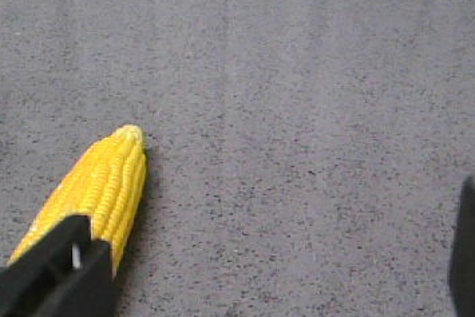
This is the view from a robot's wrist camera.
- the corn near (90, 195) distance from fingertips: 269 millimeters
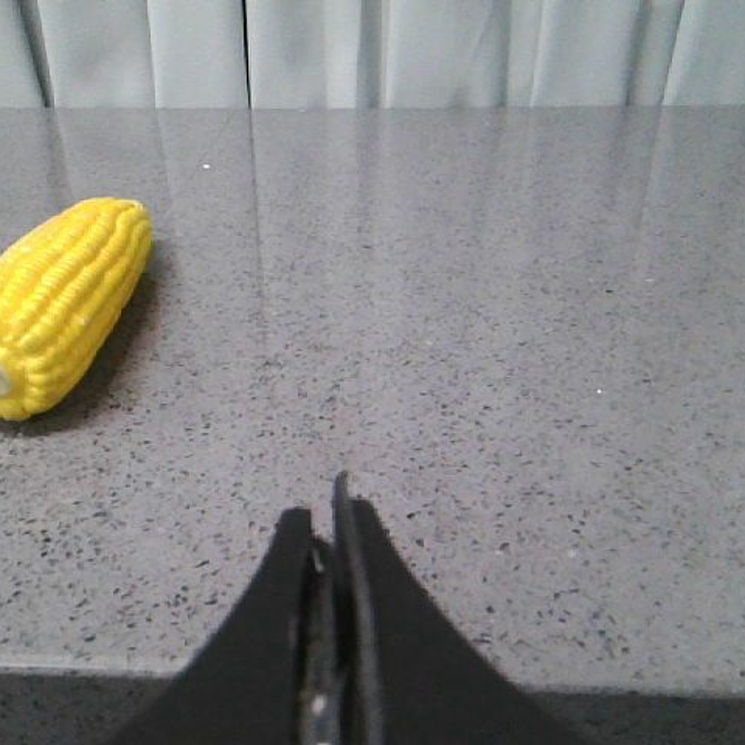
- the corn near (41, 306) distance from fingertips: 182 millimeters
